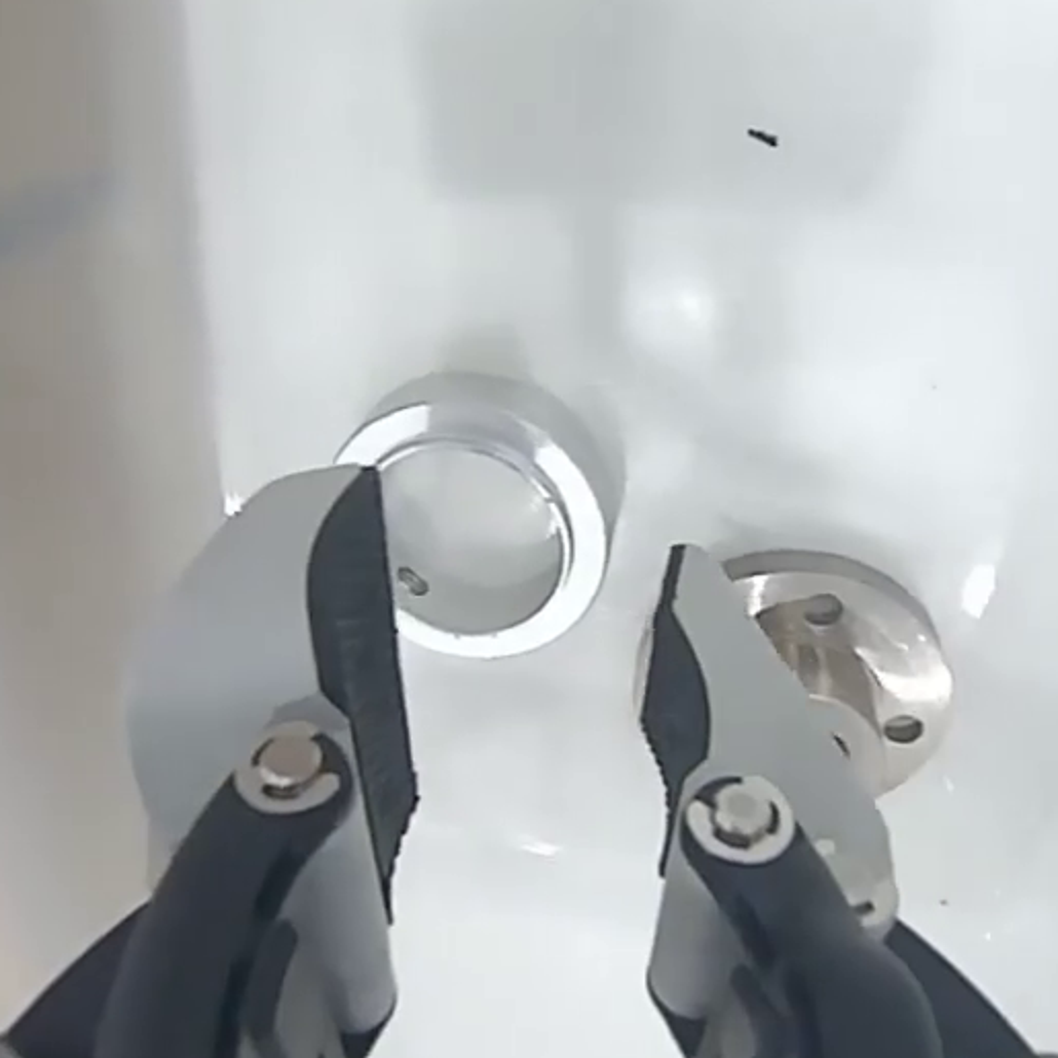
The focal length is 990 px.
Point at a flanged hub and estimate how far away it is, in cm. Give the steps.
Location: (855, 670)
Endpoints: (795, 551), (933, 751)
Size in the image = sqrt((933 - 795)^2 + (751 - 551)^2) = 243 px
Actual size ≈ 4.4 cm
Distance = focal length * actual size / size in the image = 990 * 4.4 / 243 = 17.9 cm
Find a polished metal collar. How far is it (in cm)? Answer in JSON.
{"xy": [557, 467], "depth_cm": 15.7}
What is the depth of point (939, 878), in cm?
20.4
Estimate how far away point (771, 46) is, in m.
0.13
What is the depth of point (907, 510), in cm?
16.3
